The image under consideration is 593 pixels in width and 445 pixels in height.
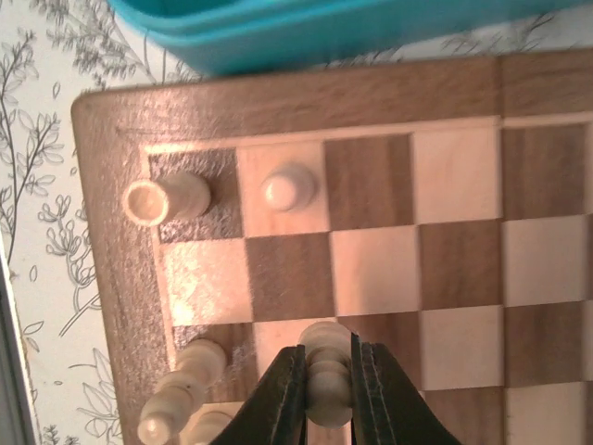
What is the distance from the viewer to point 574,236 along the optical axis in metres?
0.129

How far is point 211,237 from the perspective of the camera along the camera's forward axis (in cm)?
14.1

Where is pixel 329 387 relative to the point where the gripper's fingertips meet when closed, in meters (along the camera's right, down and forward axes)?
(-0.003, -0.006, -0.025)

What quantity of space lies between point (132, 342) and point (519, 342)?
0.461 feet

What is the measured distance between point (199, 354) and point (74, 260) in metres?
0.075

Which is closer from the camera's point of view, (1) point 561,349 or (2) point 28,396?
(1) point 561,349

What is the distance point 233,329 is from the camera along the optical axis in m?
0.145

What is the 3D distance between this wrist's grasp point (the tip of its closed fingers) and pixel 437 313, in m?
0.058

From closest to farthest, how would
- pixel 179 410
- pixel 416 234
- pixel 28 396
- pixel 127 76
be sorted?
1. pixel 179 410
2. pixel 416 234
3. pixel 127 76
4. pixel 28 396

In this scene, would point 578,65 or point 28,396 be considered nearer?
point 578,65

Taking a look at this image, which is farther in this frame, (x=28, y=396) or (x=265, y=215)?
(x=28, y=396)

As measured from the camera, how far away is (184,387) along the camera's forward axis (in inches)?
4.76

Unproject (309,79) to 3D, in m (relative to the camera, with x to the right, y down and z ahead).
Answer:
(0.004, -0.047, 0.131)

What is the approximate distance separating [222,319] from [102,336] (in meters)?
0.067

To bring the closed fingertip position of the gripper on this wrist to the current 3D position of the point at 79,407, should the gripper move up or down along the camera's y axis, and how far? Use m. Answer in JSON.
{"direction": "down", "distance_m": 0.047}

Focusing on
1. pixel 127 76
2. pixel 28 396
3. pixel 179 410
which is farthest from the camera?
pixel 28 396

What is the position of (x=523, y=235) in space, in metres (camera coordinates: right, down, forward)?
(0.078, 0.004, 0.130)

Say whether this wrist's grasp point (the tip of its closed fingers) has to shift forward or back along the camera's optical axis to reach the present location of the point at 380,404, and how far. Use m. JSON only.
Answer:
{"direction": "back", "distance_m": 0.033}

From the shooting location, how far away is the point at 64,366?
18.0 cm

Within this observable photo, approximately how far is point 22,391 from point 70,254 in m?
0.078

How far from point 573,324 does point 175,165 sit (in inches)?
5.91

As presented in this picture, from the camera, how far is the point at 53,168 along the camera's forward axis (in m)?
0.169

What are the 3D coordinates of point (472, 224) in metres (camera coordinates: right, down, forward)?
(0.060, 0.001, 0.131)

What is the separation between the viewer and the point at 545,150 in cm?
12.6

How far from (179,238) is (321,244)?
0.050 metres

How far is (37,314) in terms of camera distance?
0.178 metres

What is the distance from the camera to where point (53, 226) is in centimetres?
17.2
